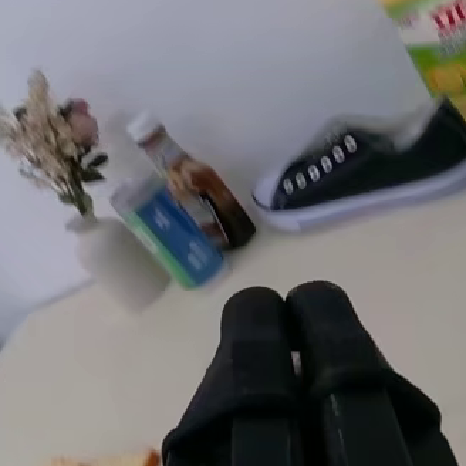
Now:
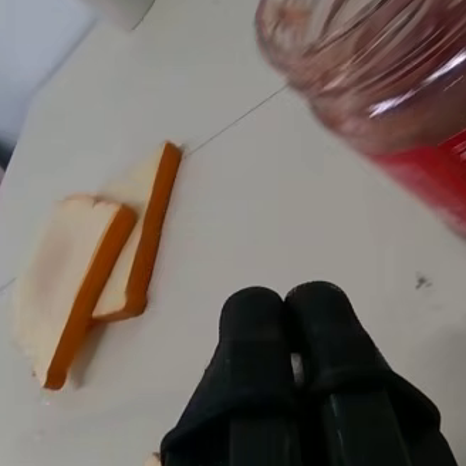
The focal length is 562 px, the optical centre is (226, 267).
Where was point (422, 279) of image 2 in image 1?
out of view
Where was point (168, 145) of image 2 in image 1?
[152, 453]
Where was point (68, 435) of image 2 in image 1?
out of view
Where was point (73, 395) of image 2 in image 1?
out of view
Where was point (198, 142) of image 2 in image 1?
hidden
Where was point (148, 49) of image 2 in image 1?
[144, 343]
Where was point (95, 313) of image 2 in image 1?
out of view
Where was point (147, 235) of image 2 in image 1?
out of view
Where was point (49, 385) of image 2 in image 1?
out of view
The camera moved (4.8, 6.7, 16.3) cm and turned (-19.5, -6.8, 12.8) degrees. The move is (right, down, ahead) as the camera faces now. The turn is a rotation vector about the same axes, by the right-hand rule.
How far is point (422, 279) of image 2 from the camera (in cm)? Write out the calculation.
In image 1: out of view, so can't triangulate
Depth by eye ~ 16.1 cm
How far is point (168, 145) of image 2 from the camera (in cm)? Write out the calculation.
In image 1: (152, 453)
Lens distortion: small
Without the rotation = (152, 453) rotated by (19.5, 6.8, -12.8) degrees = (241, 260)
Shift in y = 260 - 145 = 115 px
Pixels from centre = 260 - 267 = -7 px
Depth = (focal length * move down - pixels from centre * move ahead) / shift = (562 * 6.7 - (-7) * 16.3) / 115 = (3765.4 - (-114.1)) / 115 = 3879.5 / 115 = 33.7 cm
